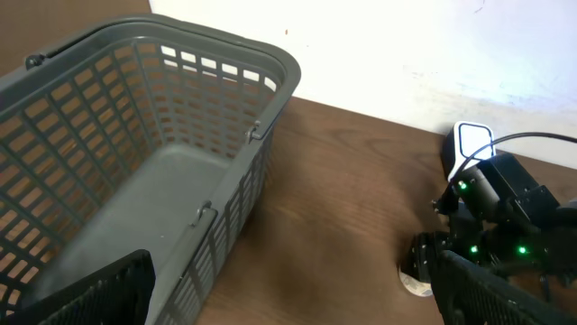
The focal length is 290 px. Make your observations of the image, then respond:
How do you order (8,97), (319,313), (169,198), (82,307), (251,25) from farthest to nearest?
(251,25) > (169,198) > (319,313) > (8,97) > (82,307)

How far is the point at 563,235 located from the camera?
0.827 ft

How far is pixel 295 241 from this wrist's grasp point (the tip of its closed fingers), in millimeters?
444

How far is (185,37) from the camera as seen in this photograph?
16.83 inches

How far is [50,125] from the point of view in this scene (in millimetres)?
370

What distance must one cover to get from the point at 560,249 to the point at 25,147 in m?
0.567

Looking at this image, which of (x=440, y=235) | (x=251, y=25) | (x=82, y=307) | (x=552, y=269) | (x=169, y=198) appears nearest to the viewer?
(x=82, y=307)

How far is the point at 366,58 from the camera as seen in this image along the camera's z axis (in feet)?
2.156

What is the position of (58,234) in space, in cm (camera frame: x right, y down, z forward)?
(-34.6, 10.6, 43.0)

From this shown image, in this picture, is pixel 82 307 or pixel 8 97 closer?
pixel 82 307

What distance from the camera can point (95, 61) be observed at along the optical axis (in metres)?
0.404

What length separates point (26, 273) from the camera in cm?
40.8

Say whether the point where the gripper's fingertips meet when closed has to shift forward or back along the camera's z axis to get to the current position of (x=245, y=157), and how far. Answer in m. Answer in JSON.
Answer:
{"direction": "forward", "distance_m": 0.196}

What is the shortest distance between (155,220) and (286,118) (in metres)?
0.376

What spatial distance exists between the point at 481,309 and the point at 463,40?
2.122 ft

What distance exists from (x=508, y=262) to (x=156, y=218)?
0.513 m

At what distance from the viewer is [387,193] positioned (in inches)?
23.98

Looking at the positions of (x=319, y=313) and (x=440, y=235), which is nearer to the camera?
(x=440, y=235)

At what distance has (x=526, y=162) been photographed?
69.9cm

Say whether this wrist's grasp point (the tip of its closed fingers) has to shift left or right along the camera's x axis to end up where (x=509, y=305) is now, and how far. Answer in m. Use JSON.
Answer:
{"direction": "right", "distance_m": 0.048}

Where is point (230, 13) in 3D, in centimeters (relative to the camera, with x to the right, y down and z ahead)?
(-14.0, -34.4, 67.5)

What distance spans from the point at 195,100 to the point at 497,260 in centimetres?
48.8

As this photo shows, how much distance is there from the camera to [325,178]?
62.2 centimetres

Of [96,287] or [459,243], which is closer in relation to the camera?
[96,287]

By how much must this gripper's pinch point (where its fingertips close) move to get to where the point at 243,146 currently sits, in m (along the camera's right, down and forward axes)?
(-0.047, -0.050, 0.203)

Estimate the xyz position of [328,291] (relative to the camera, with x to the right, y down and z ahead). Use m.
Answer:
(0.062, 0.209, 0.476)

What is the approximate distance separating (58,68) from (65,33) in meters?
0.250
